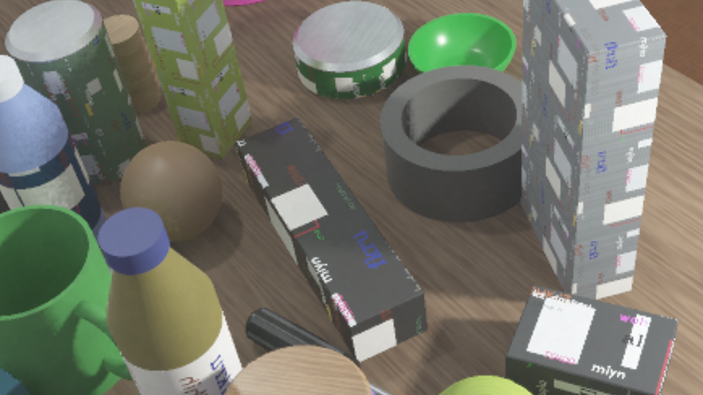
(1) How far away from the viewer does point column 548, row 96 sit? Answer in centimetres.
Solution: 56.8 centimeters
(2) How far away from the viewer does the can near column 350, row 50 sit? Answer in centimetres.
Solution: 76.8 centimeters
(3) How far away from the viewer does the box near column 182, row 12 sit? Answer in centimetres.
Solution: 66.4 centimeters
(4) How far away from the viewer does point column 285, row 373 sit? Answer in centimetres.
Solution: 49.5 centimeters
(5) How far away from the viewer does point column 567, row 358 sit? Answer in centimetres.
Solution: 55.5 centimeters
